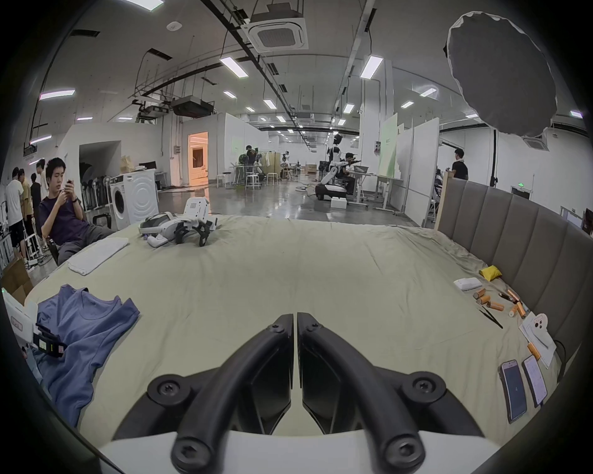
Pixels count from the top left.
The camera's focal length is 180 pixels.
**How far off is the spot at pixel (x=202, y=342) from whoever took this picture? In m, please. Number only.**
0.263

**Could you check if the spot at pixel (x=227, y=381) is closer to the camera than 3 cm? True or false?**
false

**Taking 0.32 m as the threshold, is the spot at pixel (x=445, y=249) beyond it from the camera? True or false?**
true

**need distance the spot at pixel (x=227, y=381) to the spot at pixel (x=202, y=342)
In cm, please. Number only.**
30.0

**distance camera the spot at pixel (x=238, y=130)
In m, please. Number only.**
6.130

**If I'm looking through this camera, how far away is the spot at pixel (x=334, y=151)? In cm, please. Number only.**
345.2

